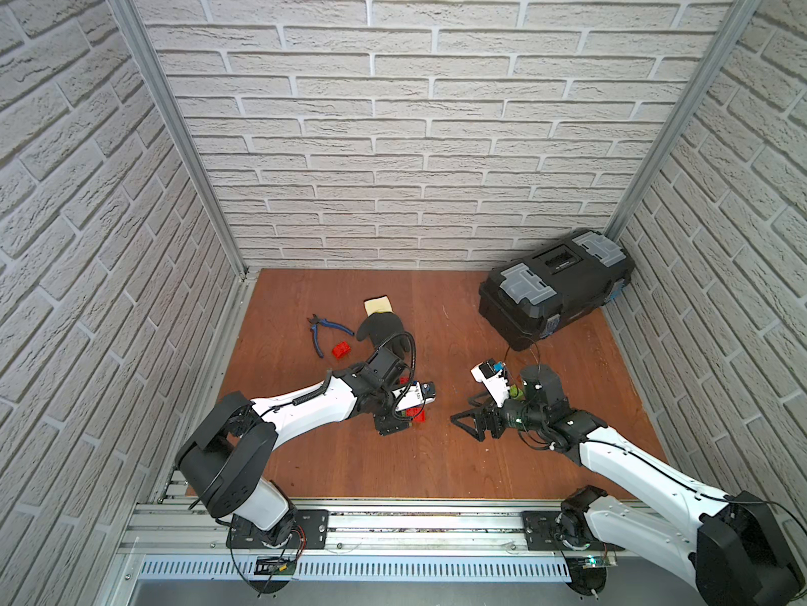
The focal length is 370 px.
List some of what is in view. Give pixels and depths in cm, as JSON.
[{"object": "red curved lego brick", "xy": [342, 349], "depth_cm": 101.8}, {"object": "blue handled pliers", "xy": [315, 322], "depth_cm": 107.5}, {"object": "black plastic toolbox", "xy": [528, 298], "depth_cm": 92.7}, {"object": "aluminium rail frame", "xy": [370, 543], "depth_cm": 74.5}]
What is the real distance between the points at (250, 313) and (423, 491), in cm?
71.3
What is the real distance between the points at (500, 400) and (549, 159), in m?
0.66
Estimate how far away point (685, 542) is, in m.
0.49
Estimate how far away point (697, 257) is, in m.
0.82
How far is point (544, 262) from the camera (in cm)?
101.7
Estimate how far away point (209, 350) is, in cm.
108.2
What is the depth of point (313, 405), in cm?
54.2
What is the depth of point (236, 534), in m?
0.75
